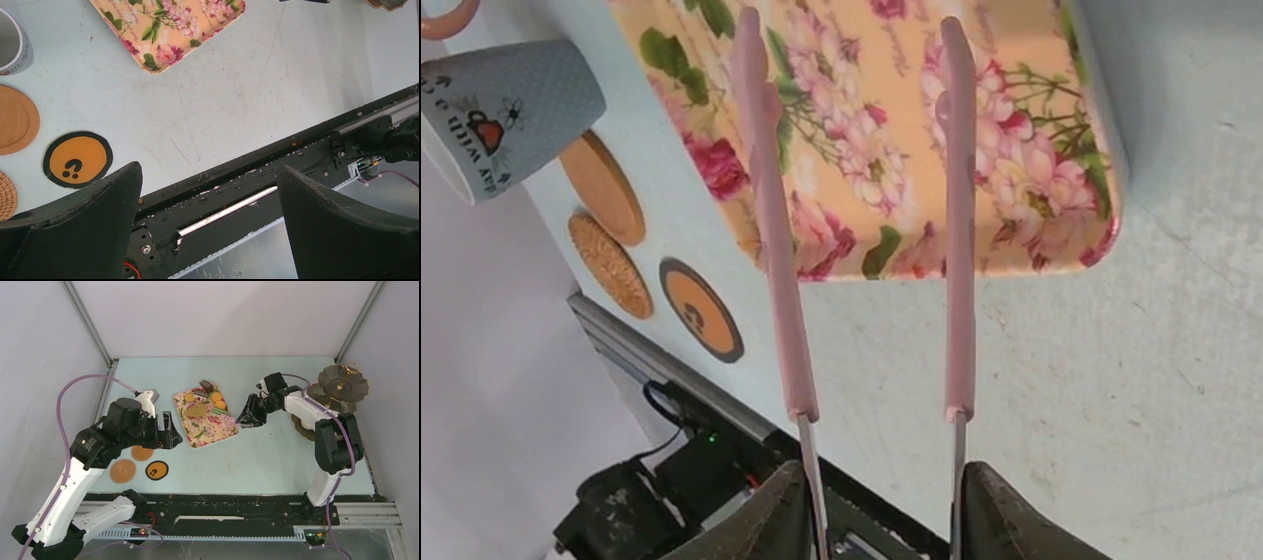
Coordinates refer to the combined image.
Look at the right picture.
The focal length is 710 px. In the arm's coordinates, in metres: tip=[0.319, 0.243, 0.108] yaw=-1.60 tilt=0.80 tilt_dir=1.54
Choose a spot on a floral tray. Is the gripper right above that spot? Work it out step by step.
Floral tray: pixel (1041, 155)
Where the gripper would land: (1145, 250)
Error right in the image: about -0.036 m
Error up in the image: about 0.016 m
Image right, in the arm's axes = (cos(yaw), sin(yaw)) = (cos(-1.60), sin(-1.60)) = (-0.029, -1.000)
Image up, in the arm's axes = (-sin(yaw), cos(yaw)) = (1.000, -0.029)
Move = error right * image right + error up * image up = -0.036 * (-0.029, -1.000) + 0.016 * (1.000, -0.029) = (0.017, 0.036) m
Goal = tip + move = (0.319, 0.243) + (0.017, 0.036) = (0.336, 0.279) m
Distance to move = sqrt(0.017^2 + 0.036^2) = 0.040 m
Lined up (within 0.02 m)? 0.040 >= 0.02, so no
